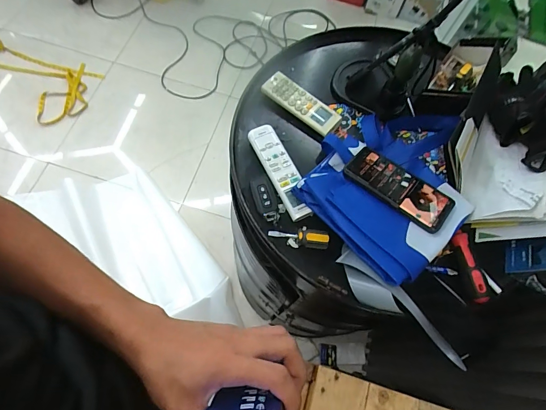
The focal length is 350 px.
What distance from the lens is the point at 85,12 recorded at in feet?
6.47

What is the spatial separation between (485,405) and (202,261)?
3.798ft

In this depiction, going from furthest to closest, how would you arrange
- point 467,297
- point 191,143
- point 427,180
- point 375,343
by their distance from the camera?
point 191,143 → point 375,343 → point 427,180 → point 467,297

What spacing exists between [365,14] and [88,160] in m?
1.63

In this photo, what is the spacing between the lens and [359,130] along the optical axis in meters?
0.64

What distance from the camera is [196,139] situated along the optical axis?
1.68m

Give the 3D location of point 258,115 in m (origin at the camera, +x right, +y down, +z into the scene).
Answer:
(-0.027, -0.164, 0.649)

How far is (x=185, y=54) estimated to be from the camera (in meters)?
1.76

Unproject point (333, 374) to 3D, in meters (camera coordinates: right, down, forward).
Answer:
(0.104, 0.294, 0.611)

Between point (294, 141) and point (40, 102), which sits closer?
point (294, 141)

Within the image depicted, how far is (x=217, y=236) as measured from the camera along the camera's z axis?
5.034ft

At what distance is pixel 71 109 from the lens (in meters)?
1.70

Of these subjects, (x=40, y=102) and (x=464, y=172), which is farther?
(x=40, y=102)

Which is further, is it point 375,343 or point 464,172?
point 375,343

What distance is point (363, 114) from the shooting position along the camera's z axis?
0.64 metres

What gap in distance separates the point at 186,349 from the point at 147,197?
1.39 meters

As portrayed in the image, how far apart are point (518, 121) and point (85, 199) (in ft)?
5.22

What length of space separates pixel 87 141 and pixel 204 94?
605 millimetres

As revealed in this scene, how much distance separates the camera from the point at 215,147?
167.7cm

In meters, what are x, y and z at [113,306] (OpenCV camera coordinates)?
(-0.148, 0.094, 0.326)

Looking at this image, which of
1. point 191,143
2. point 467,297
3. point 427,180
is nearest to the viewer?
point 467,297

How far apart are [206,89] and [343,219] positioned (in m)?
1.49

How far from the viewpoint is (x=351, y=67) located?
68.6cm
